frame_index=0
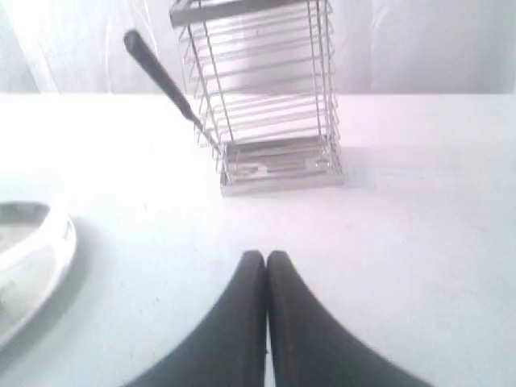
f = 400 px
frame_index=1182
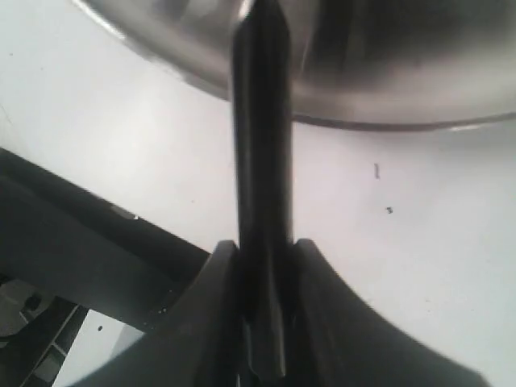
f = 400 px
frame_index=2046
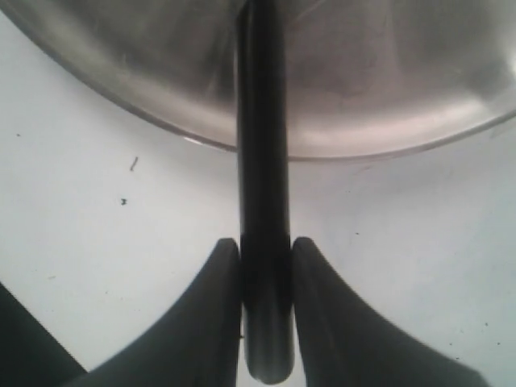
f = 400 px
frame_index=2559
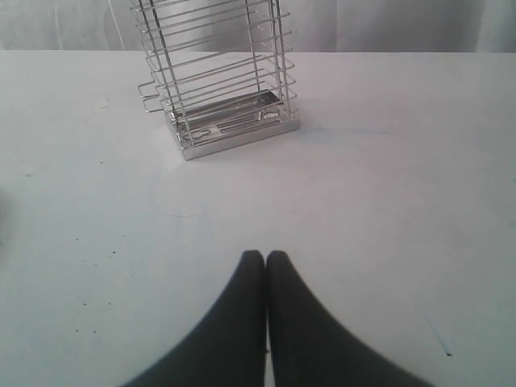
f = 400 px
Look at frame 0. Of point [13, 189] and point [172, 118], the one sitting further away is point [172, 118].
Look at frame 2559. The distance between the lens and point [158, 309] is 0.295m.
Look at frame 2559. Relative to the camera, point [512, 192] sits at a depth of 0.379m.
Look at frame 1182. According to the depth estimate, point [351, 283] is 0.186m from the camera.
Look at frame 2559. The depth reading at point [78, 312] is 0.297m.
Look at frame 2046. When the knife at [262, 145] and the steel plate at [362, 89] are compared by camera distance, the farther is the steel plate.
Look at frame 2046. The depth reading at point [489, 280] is 0.196m.
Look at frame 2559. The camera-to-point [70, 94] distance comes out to 0.629m.
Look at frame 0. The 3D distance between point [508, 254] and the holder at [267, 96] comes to 0.508m.
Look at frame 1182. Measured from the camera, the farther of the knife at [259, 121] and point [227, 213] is point [227, 213].
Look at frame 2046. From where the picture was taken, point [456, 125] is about 0.161m away.
